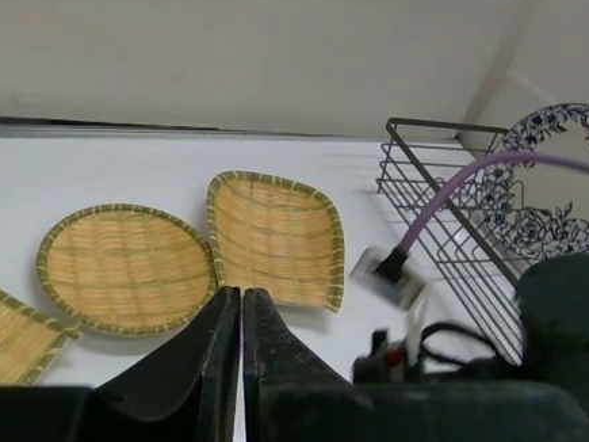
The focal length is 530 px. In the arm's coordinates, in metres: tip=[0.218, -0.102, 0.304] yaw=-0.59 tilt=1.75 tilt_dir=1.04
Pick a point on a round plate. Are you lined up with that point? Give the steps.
Round plate: pixel (126, 267)
Going straight down, the gripper lands: below the image
Gap right in the image ≈ -0.059 m
Gap up in the image ≈ 0.288 m
Image right, in the arm's axes = (cos(yaw), sin(yaw)) = (cos(-0.59), sin(-0.59)) = (0.831, -0.556)
Image up, in the arm's axes = (-sin(yaw), cos(yaw)) = (0.556, 0.831)
Move = gap right × image right + gap up × image up = -0.059 × (0.831, -0.556) + 0.288 × (0.556, 0.831) = (0.111, 0.272) m
New position = tip + move = (0.218, -0.102) + (0.111, 0.272) = (0.329, 0.170) m
Length of the move = √(0.111² + 0.272²) = 0.294 m
Lined up (within 0.02 m)? 0.294 ≥ 0.02, so no
